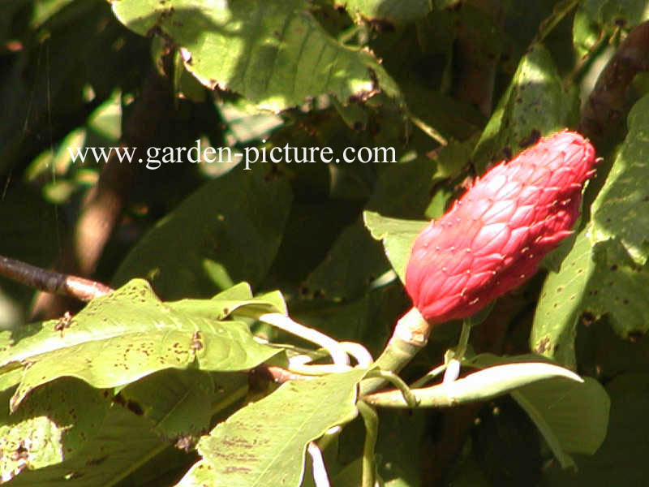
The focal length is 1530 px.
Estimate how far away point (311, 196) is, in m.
0.884
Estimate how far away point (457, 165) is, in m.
0.774
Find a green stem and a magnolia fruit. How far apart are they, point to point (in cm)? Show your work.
Green stem: at (400, 347), depth ≈ 60.5 cm
Magnolia fruit: at (500, 228), depth ≈ 56.9 cm
Gap across the image ≈ 5.8 cm
Depth gap = 60.5 − 56.9 = 3.6 cm
Straight-line distance = √(gap across the image² + depth gap²) = √(5.8² + 3.6²) = 6.8 cm
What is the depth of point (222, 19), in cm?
71.2
